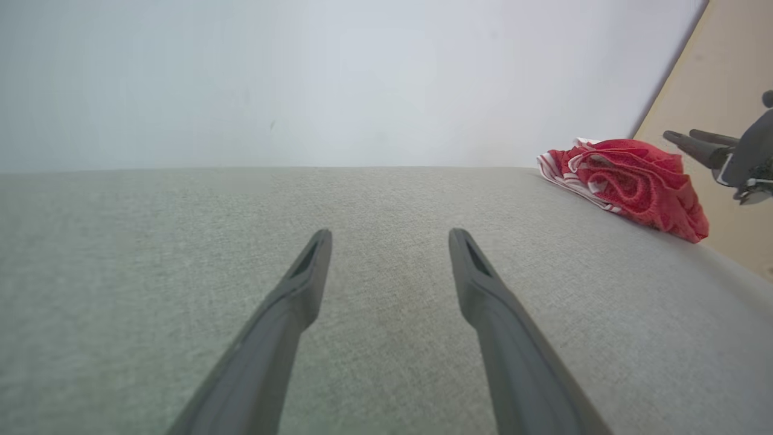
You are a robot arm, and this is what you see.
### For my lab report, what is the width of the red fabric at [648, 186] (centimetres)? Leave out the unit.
8.8

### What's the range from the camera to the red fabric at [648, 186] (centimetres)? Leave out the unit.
32.8

